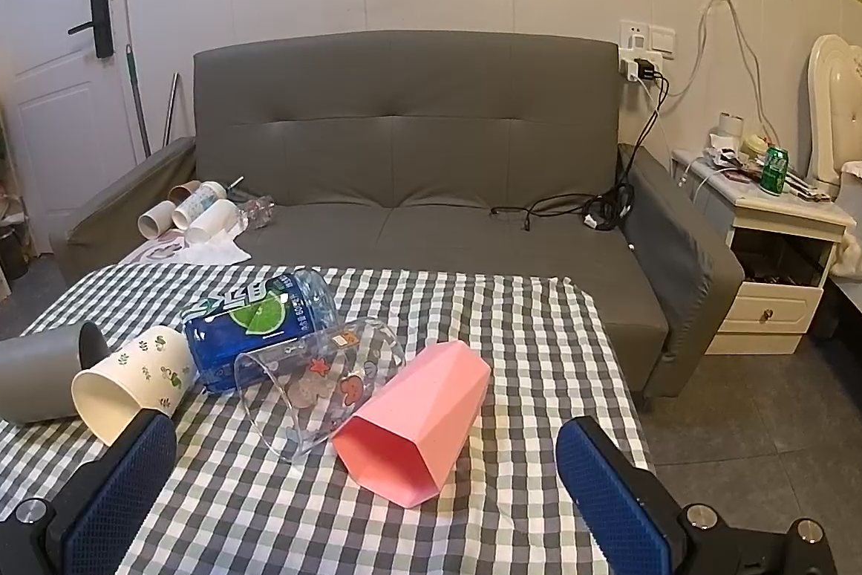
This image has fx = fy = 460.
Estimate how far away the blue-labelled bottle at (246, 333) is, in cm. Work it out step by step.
Physical size ≈ 10.9 cm
Opposite edges: (191, 354), (333, 302)
Size in pixels = sqrt((333 - 191)^2 + (354 - 302)^2) = 151 px
Depth = focal length * physical size / size in pixels = 460 * 10.9 / 151 = 33.2 cm
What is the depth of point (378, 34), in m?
1.043
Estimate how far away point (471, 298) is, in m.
0.407
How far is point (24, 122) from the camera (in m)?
1.456
